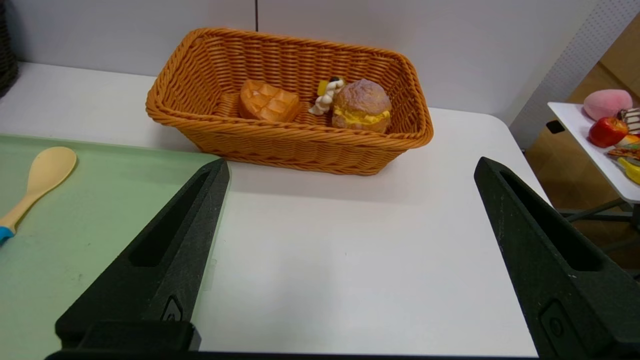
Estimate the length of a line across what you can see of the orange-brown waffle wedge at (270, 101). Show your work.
Actual size ≈ 7.3 cm
Edges: (240, 98), (298, 104)
Size in pixels = √((298 − 240)² + (104 − 98)²) = 58 px
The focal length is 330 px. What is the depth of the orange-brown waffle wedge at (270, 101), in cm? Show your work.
Depth = focal length × actual size / size in pixels = 330 × 7.3 / 58 = 41.5 cm
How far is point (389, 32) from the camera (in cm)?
44.7
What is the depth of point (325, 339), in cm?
27.2
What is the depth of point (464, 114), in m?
0.537
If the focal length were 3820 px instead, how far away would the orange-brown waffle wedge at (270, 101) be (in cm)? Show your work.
Depth = focal length × actual size / size in pixels = 3820 × 7.3 / 58 = 480.8 cm
